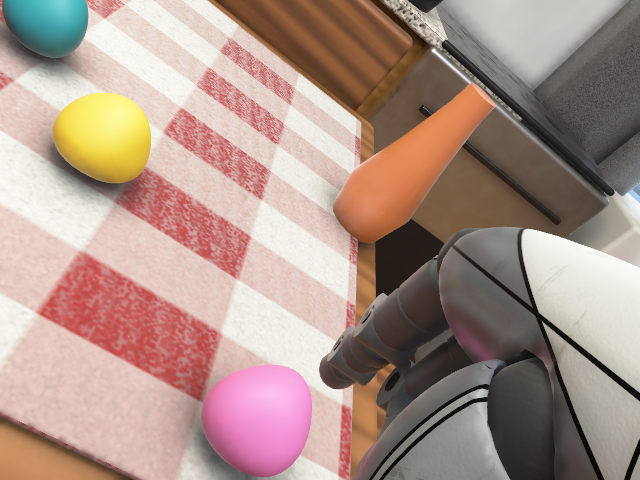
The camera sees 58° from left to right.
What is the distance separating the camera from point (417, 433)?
3.43 inches

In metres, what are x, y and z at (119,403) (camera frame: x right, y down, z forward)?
(-0.121, 0.098, 0.350)

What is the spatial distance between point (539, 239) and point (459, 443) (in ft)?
0.16

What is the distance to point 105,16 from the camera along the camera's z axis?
2.117 ft

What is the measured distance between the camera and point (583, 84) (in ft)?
5.41

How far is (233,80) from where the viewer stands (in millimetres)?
753

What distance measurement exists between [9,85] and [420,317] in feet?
1.46

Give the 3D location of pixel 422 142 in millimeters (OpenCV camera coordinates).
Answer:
(110, -105, 627)

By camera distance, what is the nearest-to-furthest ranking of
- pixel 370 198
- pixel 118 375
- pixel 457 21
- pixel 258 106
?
1. pixel 118 375
2. pixel 370 198
3. pixel 258 106
4. pixel 457 21

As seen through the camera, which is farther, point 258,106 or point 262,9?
point 262,9

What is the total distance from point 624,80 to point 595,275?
1800mm

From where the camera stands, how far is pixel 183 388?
388mm

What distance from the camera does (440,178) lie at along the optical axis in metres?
1.50

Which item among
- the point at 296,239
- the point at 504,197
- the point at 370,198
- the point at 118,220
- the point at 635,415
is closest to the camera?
the point at 635,415

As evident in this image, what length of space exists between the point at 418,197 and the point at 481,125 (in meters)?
0.84

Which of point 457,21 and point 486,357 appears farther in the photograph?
point 457,21

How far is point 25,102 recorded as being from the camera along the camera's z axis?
18.50 inches

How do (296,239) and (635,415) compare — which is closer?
(635,415)

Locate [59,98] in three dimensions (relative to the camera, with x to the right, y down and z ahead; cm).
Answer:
(-22.4, -12.2, 50.1)

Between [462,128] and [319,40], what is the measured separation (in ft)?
1.38

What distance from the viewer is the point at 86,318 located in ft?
1.23

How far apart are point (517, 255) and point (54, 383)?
0.996ft

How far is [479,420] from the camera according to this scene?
0.08 metres
